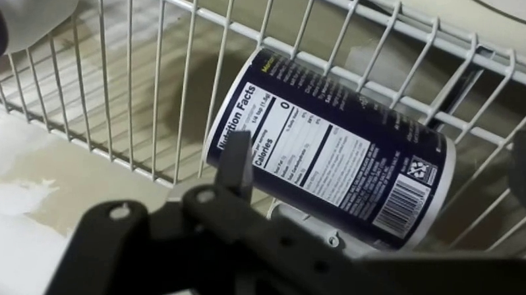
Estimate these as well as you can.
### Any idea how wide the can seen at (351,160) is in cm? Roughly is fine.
Approximately 8 cm

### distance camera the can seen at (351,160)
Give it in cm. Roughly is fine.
Approximately 27 cm

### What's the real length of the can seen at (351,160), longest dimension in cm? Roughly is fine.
Approximately 14 cm

